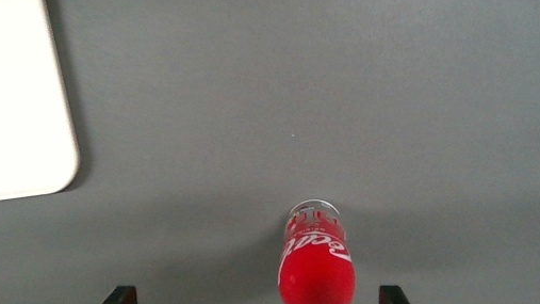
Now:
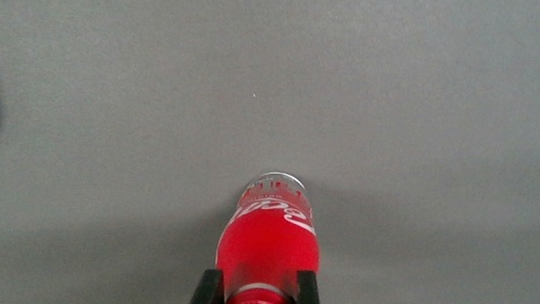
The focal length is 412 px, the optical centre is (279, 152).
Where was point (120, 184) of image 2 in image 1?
[188, 209]
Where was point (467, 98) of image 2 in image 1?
[476, 130]
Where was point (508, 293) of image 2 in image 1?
[517, 293]
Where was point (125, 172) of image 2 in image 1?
[191, 200]
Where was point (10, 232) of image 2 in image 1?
[104, 248]
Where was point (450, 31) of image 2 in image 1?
[460, 73]
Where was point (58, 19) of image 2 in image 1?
[133, 81]
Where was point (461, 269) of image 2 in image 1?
[474, 273]
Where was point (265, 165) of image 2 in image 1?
[305, 191]
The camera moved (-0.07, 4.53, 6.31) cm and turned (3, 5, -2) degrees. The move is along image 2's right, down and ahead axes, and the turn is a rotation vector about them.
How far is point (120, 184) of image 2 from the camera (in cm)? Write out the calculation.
Match in image 1: (188, 209)
Lens distortion: small
Corrected for the turn = (188, 209) rotated by (-3, -5, 2) degrees = (146, 229)
Shift in y = 229 - 184 = 45 px
Pixels from centre = 229 - 152 = 77 px
Depth = (focal length * move down - pixels from centre * move ahead) / shift = (412 * 4.53 - 77 * 6.31) / 45 = (1866.36 - 485.87) / 45 = 1380.49 / 45 = 30.7 cm
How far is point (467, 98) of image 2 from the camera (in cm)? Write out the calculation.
Match in image 1: (476, 130)
Lens distortion: small
Corrected for the turn = (476, 130) rotated by (-3, -5, 2) degrees = (434, 158)
Shift in y = 158 - 98 = 60 px
Pixels from centre = 158 - 152 = 6 px
Depth = (focal length * move down - pixels from centre * move ahead) / shift = (412 * 4.53 - 6 * 6.31) / 60 = (1866.36 - 37.86) / 60 = 1828.5 / 60 = 30.5 cm
